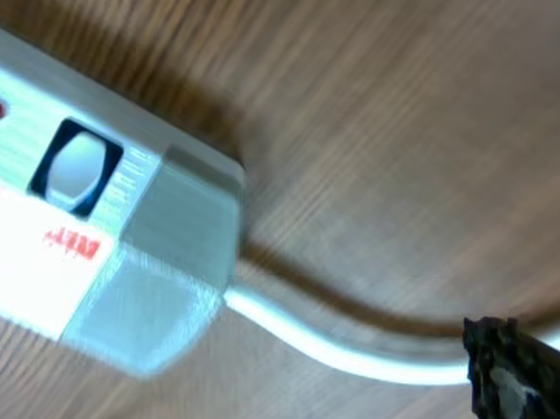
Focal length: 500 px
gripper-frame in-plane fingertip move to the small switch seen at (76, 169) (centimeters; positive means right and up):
[-3.5, 2.1]
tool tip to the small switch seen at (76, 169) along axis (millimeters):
31
